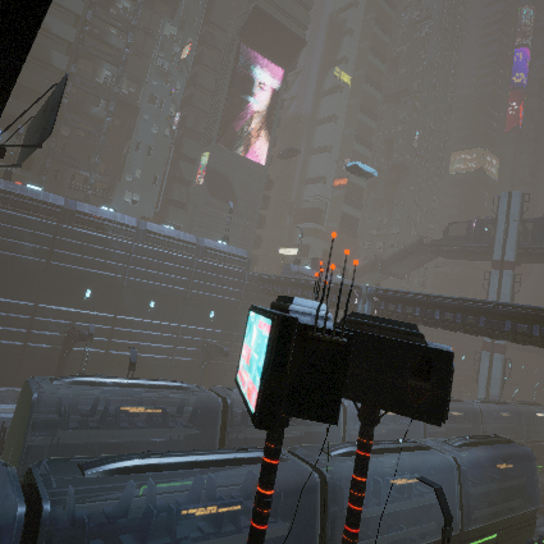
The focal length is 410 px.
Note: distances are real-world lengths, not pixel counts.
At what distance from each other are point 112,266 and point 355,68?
66.9 meters

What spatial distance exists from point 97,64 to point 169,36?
10.2 metres

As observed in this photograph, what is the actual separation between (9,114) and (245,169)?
90.7 ft

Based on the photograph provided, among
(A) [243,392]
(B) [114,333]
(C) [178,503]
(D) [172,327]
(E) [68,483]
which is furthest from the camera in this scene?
(D) [172,327]

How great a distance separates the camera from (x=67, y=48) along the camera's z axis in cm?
3768

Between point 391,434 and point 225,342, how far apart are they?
52.9ft

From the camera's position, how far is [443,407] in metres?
7.75

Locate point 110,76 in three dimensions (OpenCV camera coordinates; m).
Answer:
(-17.92, -21.72, 42.14)

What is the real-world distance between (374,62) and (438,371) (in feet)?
274

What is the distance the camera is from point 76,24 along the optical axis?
39.2m

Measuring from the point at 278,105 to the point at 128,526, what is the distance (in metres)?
54.2

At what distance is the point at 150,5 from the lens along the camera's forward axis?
45.7m

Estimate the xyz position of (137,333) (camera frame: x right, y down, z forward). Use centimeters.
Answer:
(-1126, 499, 3364)

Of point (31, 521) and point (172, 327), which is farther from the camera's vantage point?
point (172, 327)

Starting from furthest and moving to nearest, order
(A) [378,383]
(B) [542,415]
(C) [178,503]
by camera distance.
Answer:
(B) [542,415] → (C) [178,503] → (A) [378,383]

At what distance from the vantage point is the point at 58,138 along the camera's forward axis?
129ft

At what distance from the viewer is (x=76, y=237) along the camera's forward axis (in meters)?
29.8

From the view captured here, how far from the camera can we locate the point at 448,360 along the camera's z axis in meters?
7.78

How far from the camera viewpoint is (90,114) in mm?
41187

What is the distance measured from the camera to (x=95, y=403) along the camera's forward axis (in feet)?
54.7

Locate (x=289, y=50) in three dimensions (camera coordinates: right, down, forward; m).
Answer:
(2.34, -30.65, 54.40)

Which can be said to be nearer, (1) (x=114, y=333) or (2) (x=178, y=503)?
(2) (x=178, y=503)

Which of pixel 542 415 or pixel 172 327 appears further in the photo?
pixel 542 415
